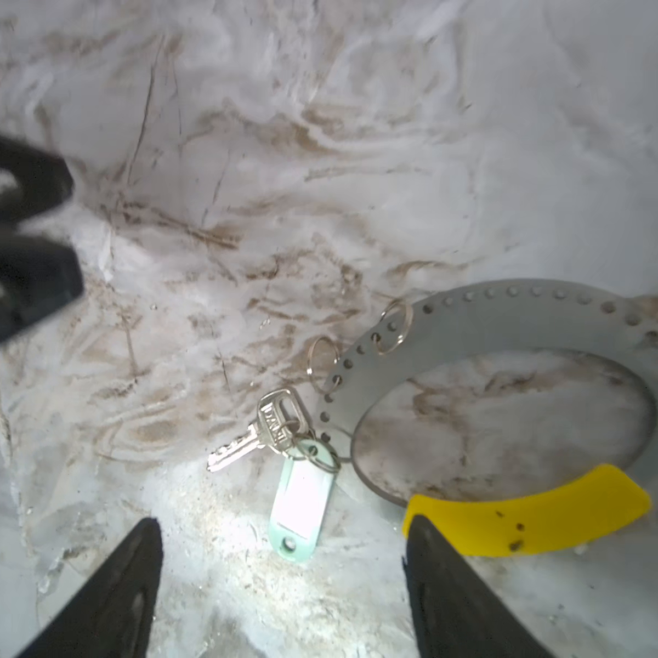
- What is the distance that the fingertips are from the pale-tagged key at [271, 428] (cm)? Just the number.
= 7.7
